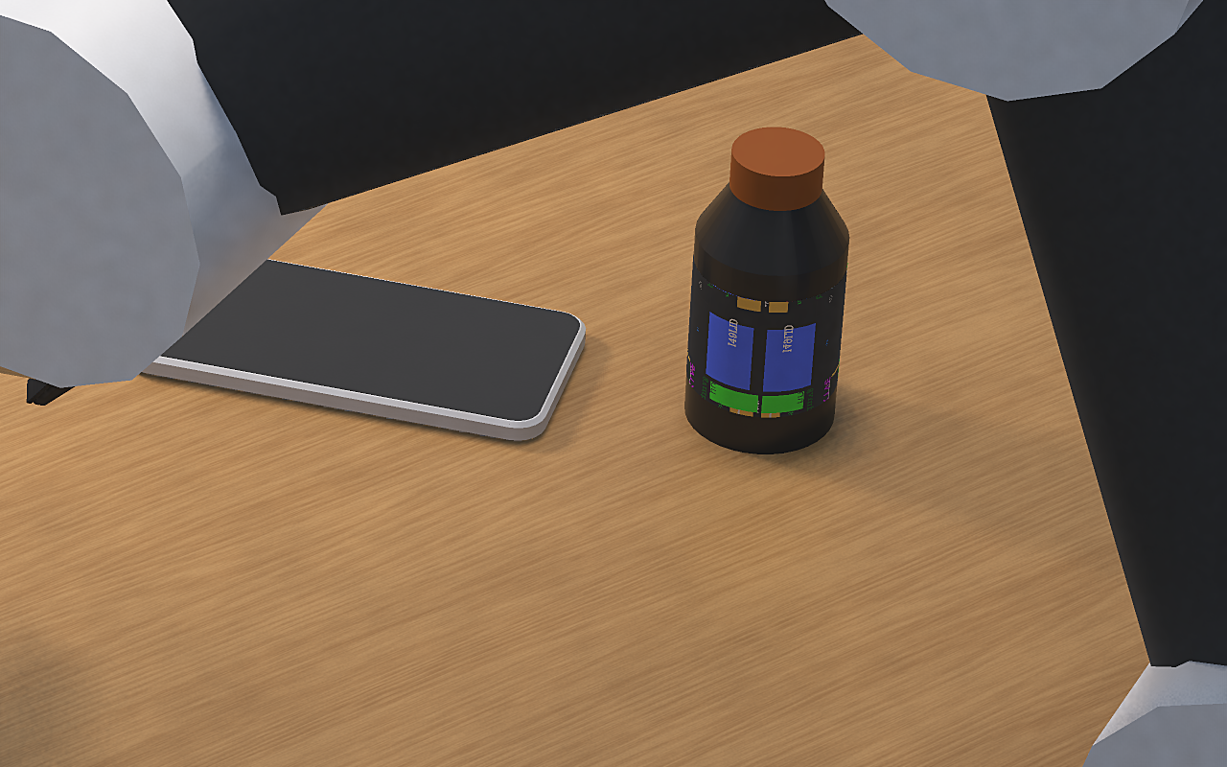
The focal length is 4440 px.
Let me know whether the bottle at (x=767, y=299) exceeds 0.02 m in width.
Yes.
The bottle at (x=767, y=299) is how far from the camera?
1.43 m.
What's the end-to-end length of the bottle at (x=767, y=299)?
0.11 m.
